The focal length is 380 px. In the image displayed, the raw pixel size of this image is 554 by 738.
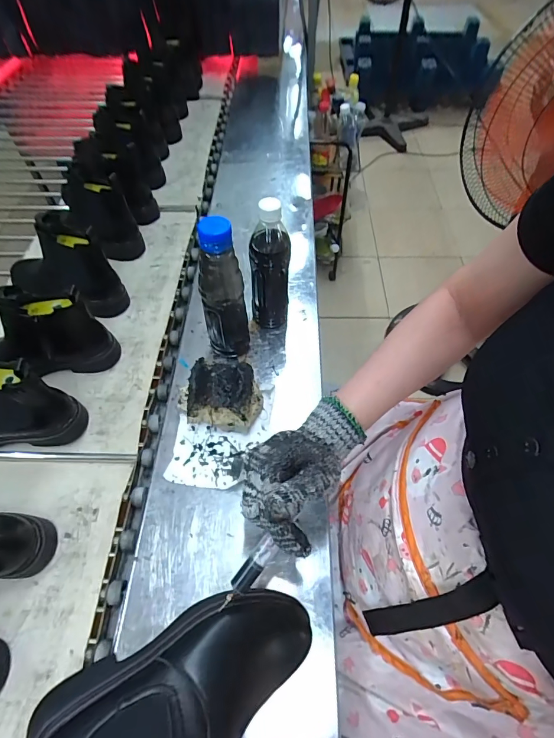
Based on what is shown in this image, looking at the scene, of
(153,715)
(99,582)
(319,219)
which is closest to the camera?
(153,715)

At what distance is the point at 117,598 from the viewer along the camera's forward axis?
0.452m

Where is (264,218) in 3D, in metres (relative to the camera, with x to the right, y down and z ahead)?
(-0.016, -0.195, 0.491)

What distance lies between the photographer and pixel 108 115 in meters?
0.854

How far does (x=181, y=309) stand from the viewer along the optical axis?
2.297ft

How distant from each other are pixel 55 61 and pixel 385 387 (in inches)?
70.58

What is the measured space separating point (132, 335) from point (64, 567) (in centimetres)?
36.9

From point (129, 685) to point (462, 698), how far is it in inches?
10.94

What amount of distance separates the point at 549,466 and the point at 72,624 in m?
0.503

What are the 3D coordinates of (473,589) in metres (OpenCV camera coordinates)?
(0.153, 0.172, 0.297)

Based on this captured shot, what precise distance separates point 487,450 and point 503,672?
187 mm

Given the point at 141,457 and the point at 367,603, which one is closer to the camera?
the point at 367,603

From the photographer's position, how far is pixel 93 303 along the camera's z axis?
26.28 inches

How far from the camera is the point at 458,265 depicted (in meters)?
1.732

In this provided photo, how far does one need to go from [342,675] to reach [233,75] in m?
1.633

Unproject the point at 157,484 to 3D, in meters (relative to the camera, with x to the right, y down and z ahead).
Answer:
(-0.154, 0.150, 0.495)

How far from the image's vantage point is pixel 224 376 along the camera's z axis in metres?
0.506

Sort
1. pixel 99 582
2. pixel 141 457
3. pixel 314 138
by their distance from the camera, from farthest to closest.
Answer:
1. pixel 314 138
2. pixel 141 457
3. pixel 99 582

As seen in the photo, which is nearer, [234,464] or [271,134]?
[234,464]

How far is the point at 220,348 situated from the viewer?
0.590 meters

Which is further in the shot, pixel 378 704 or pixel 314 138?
pixel 314 138

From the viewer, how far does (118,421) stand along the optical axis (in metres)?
0.580

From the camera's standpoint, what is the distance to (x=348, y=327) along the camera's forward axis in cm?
160.0
